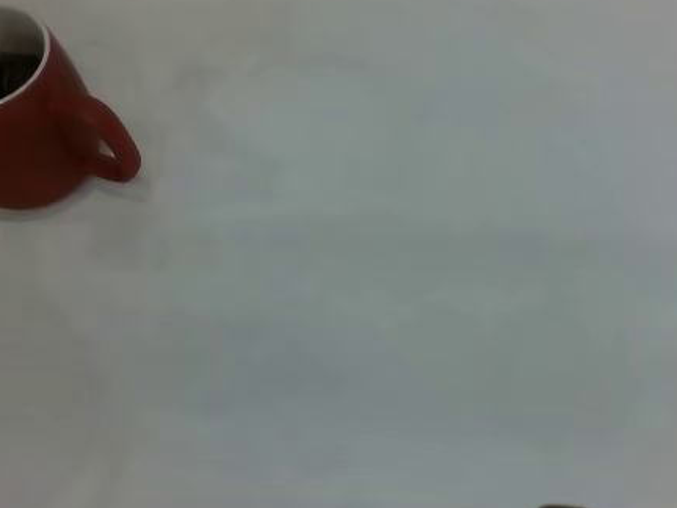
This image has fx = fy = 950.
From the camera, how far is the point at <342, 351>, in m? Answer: About 0.527 m.
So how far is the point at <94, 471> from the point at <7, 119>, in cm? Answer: It's about 19.2 cm.
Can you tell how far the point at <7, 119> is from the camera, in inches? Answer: It's roughly 20.5 in from the lens.
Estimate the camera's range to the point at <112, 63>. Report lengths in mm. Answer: The depth is 645 mm.
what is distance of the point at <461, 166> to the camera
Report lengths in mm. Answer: The camera is 590 mm from the point at <461, 166>.
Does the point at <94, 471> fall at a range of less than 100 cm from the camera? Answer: Yes
